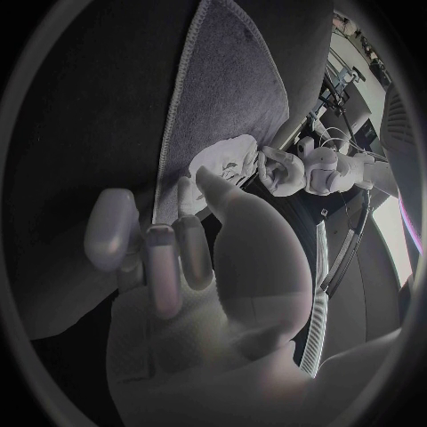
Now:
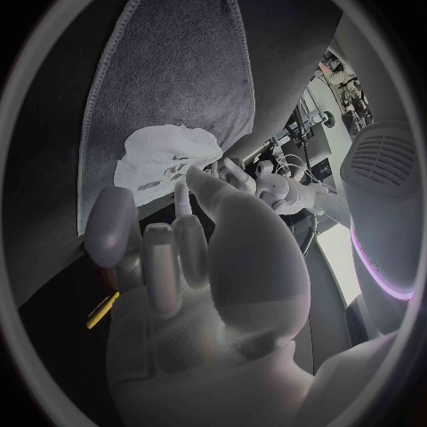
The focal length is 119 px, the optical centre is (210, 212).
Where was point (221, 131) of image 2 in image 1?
[260, 129]
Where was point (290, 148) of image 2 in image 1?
[329, 118]
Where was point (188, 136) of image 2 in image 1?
[233, 144]
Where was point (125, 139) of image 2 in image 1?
[189, 163]
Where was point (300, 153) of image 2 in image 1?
[340, 122]
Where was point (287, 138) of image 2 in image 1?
[324, 108]
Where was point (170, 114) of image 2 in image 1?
[221, 133]
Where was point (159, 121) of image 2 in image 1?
[213, 141]
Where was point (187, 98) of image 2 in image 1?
[232, 116]
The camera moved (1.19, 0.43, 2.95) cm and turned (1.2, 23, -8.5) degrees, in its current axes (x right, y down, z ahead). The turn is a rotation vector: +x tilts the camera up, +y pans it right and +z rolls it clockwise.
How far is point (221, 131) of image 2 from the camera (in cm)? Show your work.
In image 1: (260, 129)
Lens distortion: too large to triangulate
Estimated depth: about 20.7 cm
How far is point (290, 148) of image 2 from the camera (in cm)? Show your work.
In image 1: (329, 118)
Lens distortion: too large to triangulate
Estimated depth: about 103.6 cm
